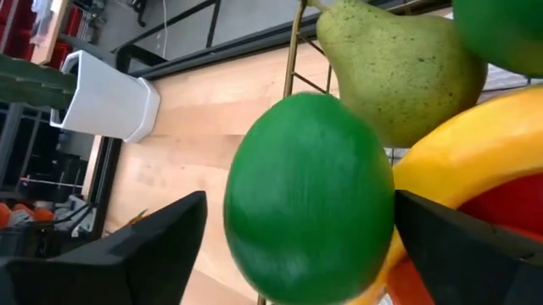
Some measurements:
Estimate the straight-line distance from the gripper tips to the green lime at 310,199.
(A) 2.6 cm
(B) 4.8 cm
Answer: A
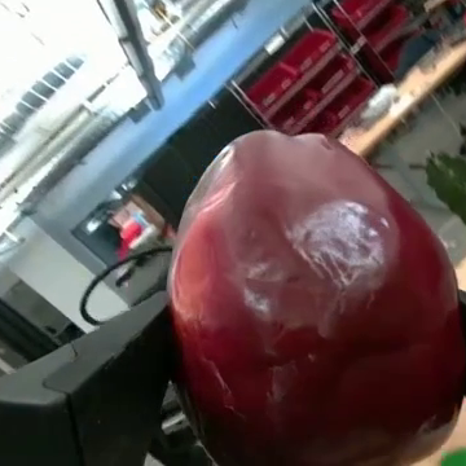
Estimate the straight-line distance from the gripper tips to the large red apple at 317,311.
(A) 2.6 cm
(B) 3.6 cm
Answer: B
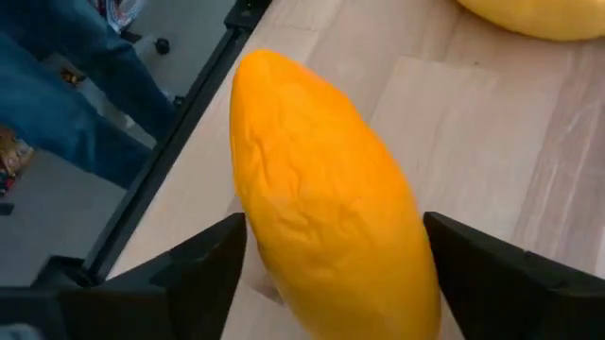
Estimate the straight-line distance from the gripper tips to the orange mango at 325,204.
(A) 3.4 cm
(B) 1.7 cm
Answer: A
